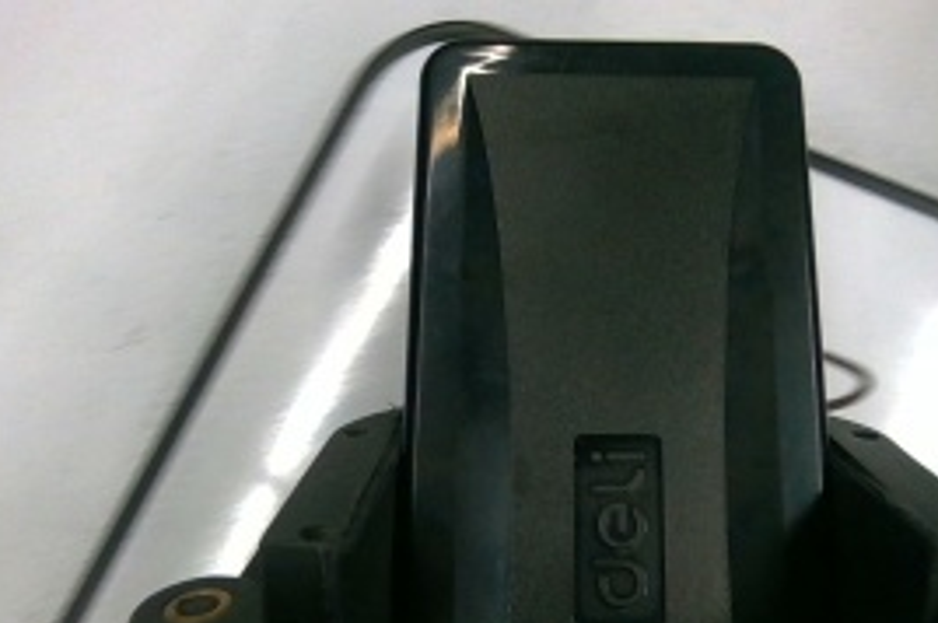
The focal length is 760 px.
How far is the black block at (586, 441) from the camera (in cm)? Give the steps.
Actual span ≈ 4.2 cm
Opposite edges: (411, 441), (820, 441)
Span in pixels = 820 - 411 = 409 px
Distance = focal length * actual span / span in pixels = 760 * 4.2 / 409 = 7.8 cm
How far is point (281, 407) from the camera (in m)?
0.120
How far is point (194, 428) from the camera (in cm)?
12.0
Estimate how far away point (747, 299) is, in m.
0.082
